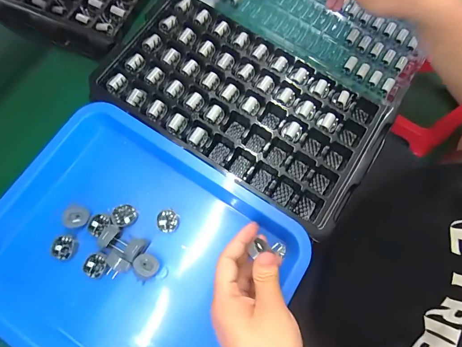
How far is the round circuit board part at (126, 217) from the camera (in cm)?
35.9
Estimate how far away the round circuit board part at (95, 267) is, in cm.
34.3
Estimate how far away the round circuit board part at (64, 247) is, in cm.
34.7
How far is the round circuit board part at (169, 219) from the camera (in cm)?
36.4
